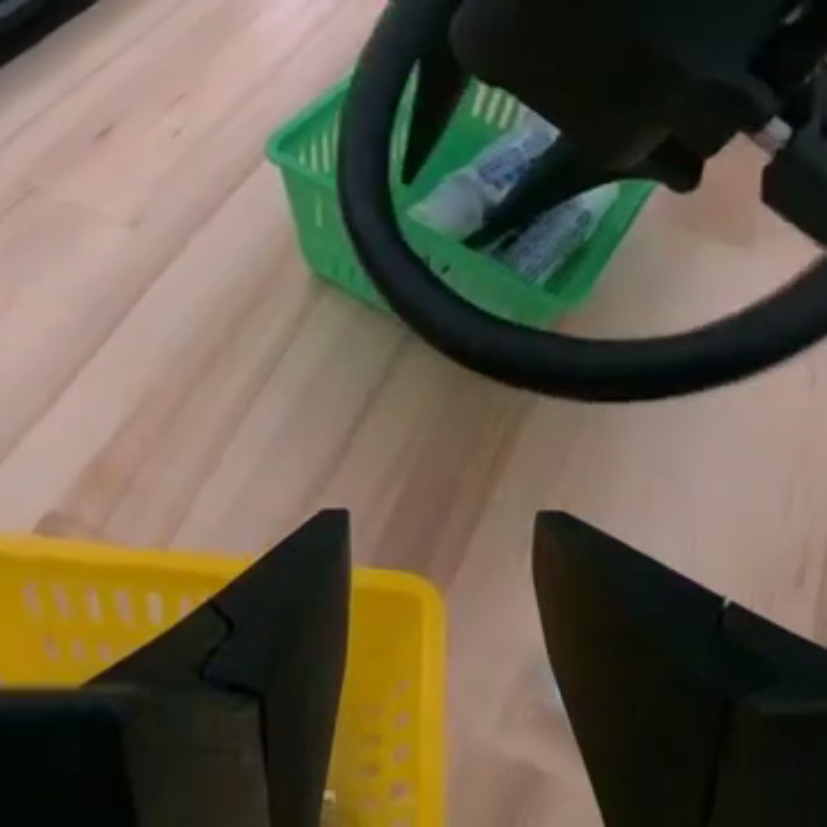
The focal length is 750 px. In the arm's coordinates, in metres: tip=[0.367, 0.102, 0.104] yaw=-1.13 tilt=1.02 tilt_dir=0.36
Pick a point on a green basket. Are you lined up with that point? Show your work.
Green basket: pixel (527, 302)
Going straight down, the gripper lands at: (386, 697)
Gap right in the picture: about 0.041 m
Gap up in the picture: about 0.111 m
Picture right, in the arm's axes = (cos(yaw), sin(yaw)) = (cos(-1.13), sin(-1.13)) = (0.427, -0.904)
Picture up, in the arm's axes = (-sin(yaw), cos(yaw)) = (0.904, 0.427)
Move = gap right * picture right + gap up * picture up = 0.041 * (0.427, -0.904) + 0.111 * (0.904, 0.427) = (0.118, 0.010) m
New position = tip + move = (0.367, 0.102) + (0.118, 0.010) = (0.485, 0.112) m
Distance to move = sqrt(0.118^2 + 0.010^2) = 0.118 m
Lined up (within 0.02 m)? 0.118 >= 0.02, so no
